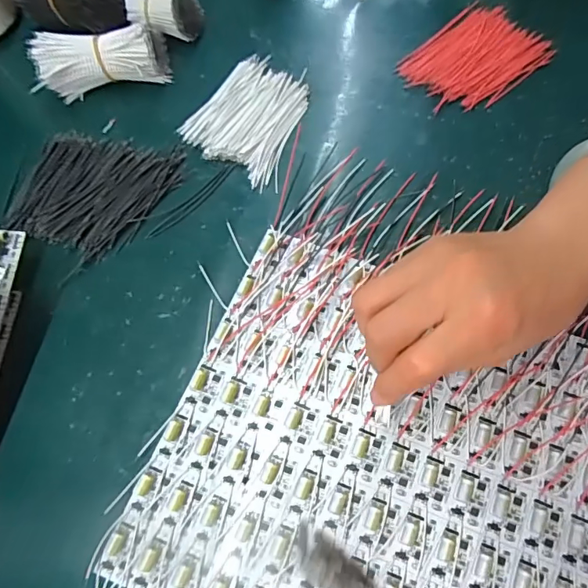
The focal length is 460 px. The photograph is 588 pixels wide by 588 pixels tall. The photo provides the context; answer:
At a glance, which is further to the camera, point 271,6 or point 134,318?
point 271,6

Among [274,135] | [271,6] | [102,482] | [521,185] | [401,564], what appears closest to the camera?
[401,564]

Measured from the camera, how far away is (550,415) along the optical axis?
0.263 meters

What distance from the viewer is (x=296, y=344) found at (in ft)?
0.993

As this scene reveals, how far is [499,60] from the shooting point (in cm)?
36.7

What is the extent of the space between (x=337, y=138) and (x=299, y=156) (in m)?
0.033

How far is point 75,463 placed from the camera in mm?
292

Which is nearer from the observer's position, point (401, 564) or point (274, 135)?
point (401, 564)

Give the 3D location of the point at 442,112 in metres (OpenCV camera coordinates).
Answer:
(0.117, -0.139, 0.359)

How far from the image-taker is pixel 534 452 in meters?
0.255

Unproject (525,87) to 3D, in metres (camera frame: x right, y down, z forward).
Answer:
(0.185, -0.162, 0.361)

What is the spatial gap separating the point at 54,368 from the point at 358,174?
250mm

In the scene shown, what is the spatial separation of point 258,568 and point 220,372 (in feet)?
0.396

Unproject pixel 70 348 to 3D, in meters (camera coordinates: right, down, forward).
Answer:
(-0.147, 0.039, 0.323)

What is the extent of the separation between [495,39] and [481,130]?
85 mm

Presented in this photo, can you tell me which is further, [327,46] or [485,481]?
[327,46]

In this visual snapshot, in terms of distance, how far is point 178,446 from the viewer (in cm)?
28.8

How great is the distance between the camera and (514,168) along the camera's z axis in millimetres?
335

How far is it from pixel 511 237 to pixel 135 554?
0.906 feet

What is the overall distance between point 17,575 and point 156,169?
27.8 cm

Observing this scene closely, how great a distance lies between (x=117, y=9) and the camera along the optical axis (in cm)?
39.1

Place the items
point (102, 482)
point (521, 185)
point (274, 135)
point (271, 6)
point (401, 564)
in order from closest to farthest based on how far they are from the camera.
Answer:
point (401, 564)
point (102, 482)
point (521, 185)
point (274, 135)
point (271, 6)

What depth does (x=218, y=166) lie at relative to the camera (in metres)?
0.367
